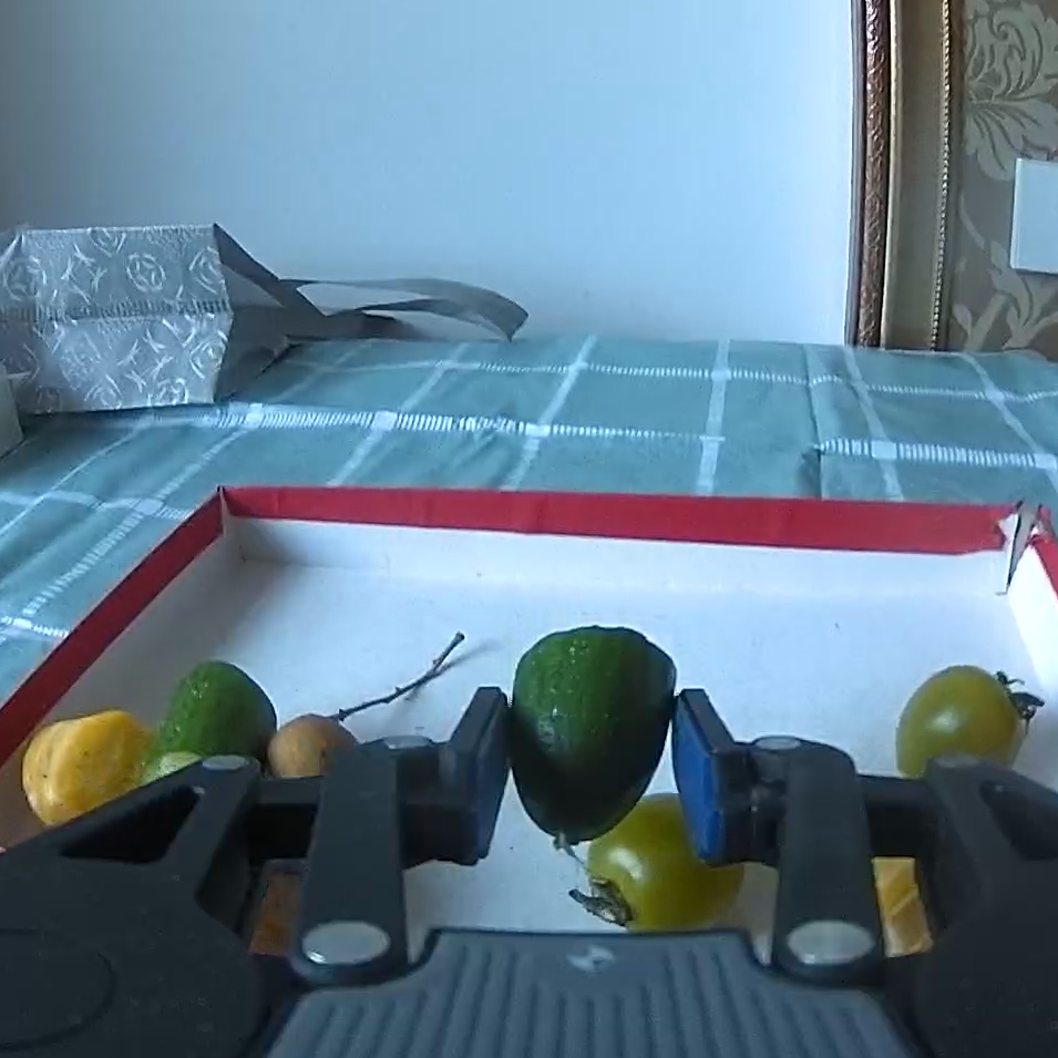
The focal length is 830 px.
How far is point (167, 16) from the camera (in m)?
0.656
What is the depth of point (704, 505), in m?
0.292
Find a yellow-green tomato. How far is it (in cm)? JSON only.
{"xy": [966, 708], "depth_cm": 19.3}
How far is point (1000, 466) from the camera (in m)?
0.386
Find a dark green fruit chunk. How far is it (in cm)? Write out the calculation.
Pixel: (592, 708)
Endpoints: (578, 841), (599, 627)
Apparent size = √((599 − 578)² + (841 − 627)²) = 215 px
Physical size ≈ 3.5 cm
Distance from the camera = focal length × physical size ÷ apparent size = 830 × 3.5 ÷ 215 = 13.5 cm
